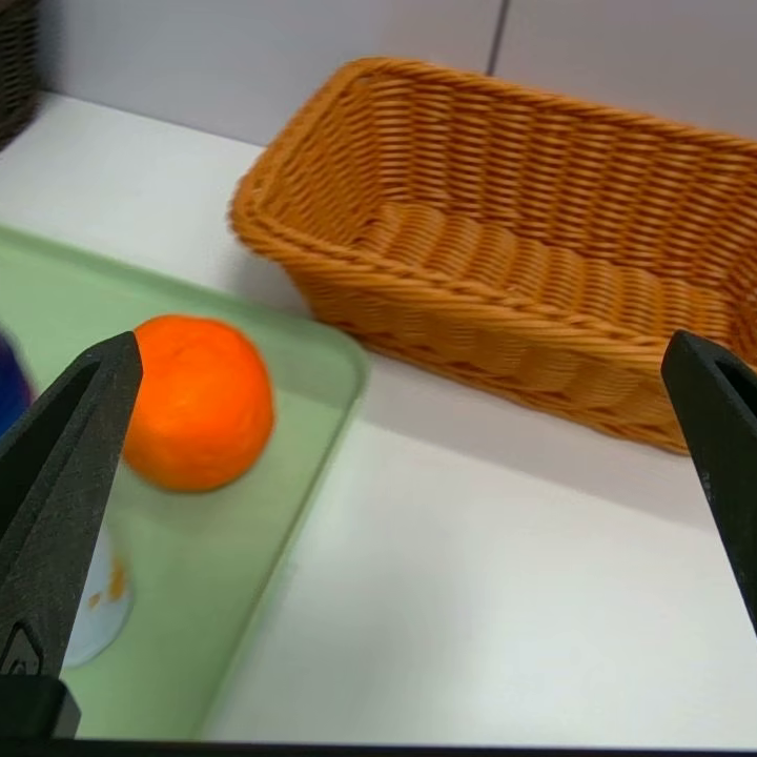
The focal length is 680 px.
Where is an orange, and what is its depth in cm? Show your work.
Position in the image: (202, 422)
Opposite edges: (193, 491), (209, 318)
Apparent span = sqrt((209 - 193)^2 + (491 - 318)^2) = 174 px
True span ≈ 7.3 cm
Distance = focal length * true span / apparent span = 680 * 7.3 / 174 = 28.5 cm
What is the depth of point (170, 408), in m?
0.26
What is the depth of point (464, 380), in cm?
35.9
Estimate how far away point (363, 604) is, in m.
0.28
